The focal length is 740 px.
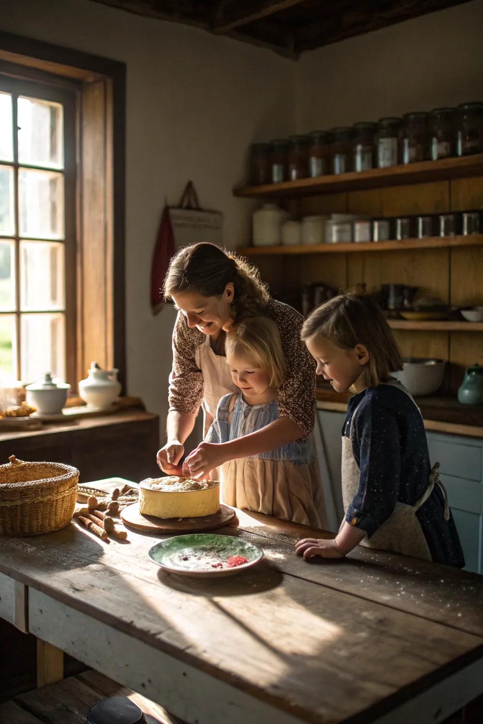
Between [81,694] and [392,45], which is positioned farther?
[392,45]

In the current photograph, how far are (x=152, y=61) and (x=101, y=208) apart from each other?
0.80 metres

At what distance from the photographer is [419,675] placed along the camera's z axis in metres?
1.16

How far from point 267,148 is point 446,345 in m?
1.48

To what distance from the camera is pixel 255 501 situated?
7.26 ft

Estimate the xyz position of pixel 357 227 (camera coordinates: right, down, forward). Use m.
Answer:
(0.60, -0.70, 3.82)

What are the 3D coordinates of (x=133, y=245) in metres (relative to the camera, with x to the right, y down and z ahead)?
(-0.54, -0.57, 3.65)

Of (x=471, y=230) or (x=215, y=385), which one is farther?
(x=471, y=230)

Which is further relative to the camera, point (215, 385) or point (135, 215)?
point (135, 215)

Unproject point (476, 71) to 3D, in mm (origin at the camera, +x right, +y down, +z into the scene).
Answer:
(1139, -1410, 3584)

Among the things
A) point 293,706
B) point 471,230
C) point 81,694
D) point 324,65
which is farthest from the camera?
point 324,65

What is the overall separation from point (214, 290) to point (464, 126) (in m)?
1.75

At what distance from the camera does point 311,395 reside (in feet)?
7.10

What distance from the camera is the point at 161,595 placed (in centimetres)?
148

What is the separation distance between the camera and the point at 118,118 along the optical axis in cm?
353

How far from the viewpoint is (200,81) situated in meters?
3.92

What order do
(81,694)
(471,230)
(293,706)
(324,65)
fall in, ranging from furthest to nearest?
(324,65), (471,230), (81,694), (293,706)

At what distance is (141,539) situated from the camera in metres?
1.83

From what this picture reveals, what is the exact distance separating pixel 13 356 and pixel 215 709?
2.53m

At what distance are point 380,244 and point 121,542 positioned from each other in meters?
2.34

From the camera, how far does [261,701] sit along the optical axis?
112 centimetres

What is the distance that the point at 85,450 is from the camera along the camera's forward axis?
3.20m

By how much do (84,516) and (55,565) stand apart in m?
0.36
